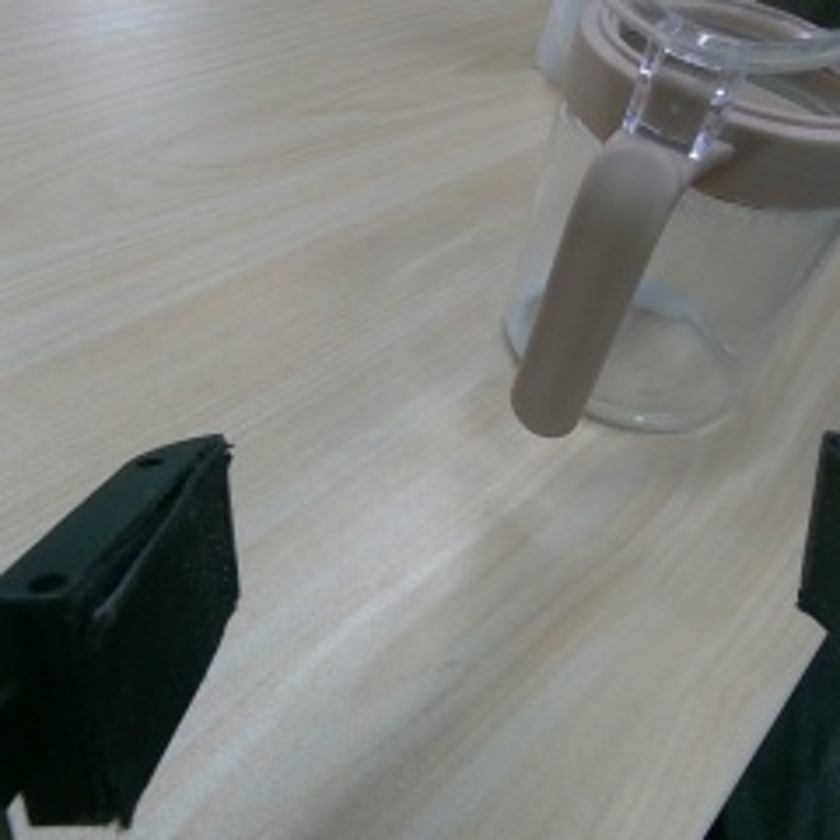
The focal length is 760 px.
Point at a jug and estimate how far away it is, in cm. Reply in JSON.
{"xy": [736, 117], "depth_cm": 15.0}
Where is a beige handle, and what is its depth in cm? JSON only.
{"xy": [638, 176], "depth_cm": 14.0}
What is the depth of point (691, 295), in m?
0.182
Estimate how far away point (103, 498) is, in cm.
7.9
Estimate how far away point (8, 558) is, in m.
0.161
